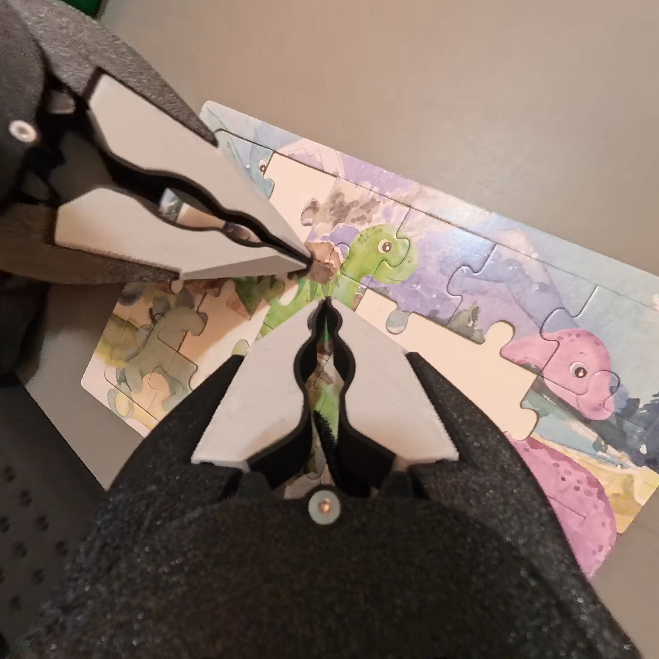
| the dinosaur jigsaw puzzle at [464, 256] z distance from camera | 141 millimetres |
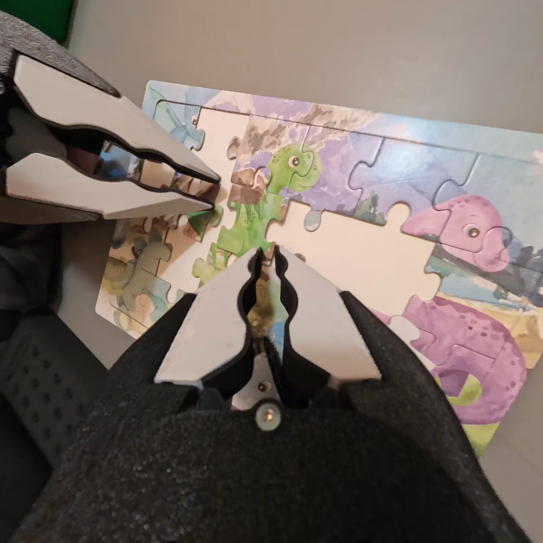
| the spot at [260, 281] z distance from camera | 161 millimetres |
